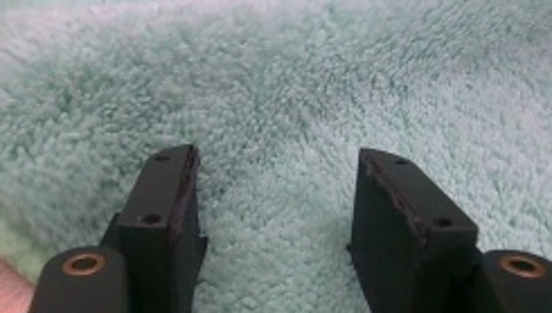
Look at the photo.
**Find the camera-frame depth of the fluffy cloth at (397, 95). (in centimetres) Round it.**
13

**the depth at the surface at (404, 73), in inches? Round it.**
5

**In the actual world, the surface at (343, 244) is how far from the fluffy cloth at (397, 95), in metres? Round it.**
0.05

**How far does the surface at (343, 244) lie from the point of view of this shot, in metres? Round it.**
0.10

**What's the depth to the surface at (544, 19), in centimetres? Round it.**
16

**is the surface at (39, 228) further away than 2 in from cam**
Yes

